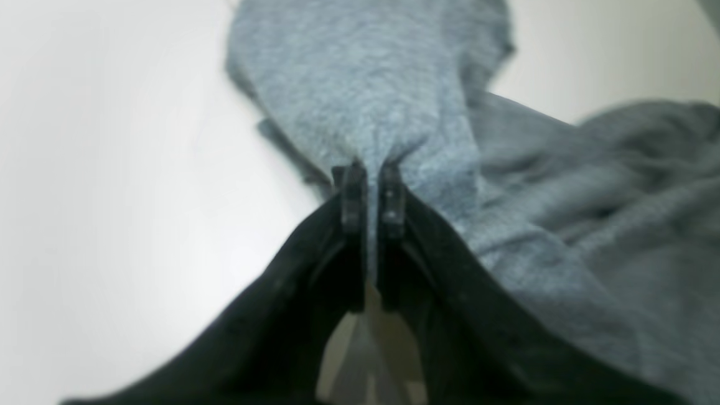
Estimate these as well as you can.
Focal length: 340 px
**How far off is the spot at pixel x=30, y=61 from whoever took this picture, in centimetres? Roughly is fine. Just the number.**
20

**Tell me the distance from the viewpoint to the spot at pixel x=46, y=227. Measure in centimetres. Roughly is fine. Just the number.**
18

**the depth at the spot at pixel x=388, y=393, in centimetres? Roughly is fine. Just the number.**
18

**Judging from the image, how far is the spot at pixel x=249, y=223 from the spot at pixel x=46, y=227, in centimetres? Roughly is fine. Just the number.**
10

